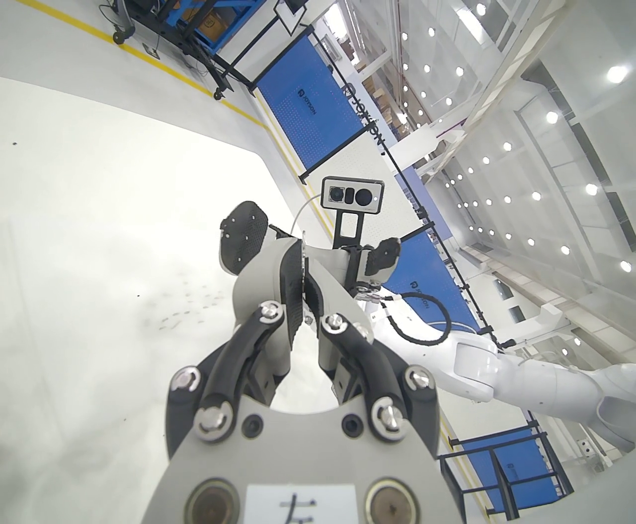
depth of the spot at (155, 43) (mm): 1736
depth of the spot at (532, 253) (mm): 5290
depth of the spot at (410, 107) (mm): 5477
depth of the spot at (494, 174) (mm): 5110
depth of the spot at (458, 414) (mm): 3098
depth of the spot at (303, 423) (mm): 60
